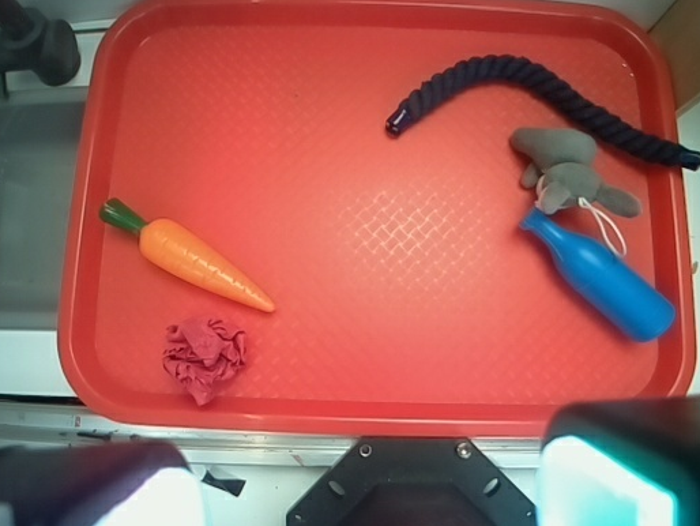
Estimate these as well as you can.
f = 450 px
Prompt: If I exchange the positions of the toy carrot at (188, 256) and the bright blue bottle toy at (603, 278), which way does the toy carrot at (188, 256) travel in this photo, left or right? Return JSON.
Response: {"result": "right"}

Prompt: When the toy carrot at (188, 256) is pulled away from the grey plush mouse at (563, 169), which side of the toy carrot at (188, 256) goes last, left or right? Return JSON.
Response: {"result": "right"}

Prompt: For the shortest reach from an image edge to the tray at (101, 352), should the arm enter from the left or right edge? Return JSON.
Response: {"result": "left"}

